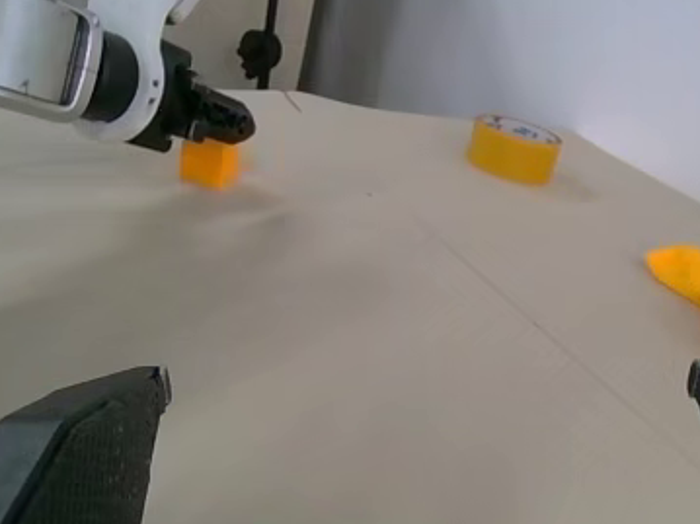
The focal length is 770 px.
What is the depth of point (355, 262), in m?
0.474
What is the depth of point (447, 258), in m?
0.511
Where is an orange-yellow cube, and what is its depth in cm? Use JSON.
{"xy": [207, 162], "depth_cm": 51.3}
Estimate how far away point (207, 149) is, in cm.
50.8
